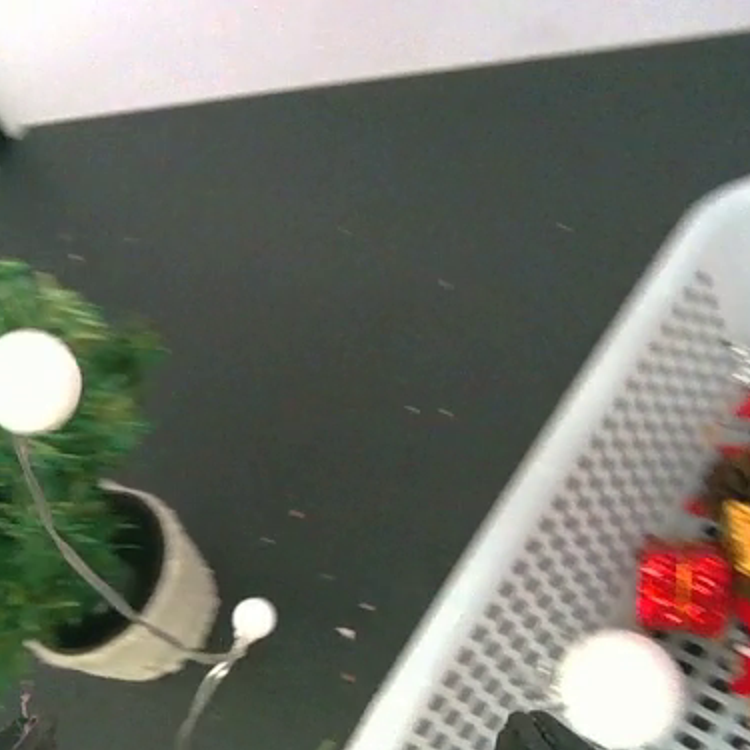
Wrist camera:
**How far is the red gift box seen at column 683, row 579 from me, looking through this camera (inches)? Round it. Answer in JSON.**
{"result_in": 13}

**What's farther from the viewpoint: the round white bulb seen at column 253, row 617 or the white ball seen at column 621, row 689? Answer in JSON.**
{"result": "round white bulb"}

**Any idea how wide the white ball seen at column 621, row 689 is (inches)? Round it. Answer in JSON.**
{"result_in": 2}

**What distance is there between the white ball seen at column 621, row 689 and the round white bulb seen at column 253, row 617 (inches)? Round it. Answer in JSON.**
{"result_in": 8}

